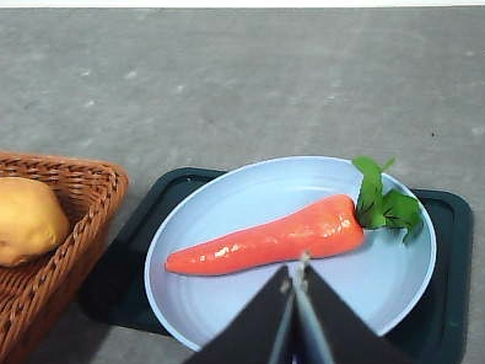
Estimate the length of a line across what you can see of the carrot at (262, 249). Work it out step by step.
True size ≈ 12.2 cm
Edges: (188, 274), (355, 218)
Size in the image = √((355 - 188)² + (274 - 218)²) = 176 px
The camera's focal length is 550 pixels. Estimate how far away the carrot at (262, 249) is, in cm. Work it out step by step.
Depth = focal length · true size / size in the image = 550 · 12.2 / 176 = 38.1 cm
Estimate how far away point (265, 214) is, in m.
0.432
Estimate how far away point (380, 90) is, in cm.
57.8
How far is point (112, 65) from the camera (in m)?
0.701
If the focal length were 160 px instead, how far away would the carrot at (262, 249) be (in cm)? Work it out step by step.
Depth = focal length · true size / size in the image = 160 · 12.2 / 176 = 11.1 cm
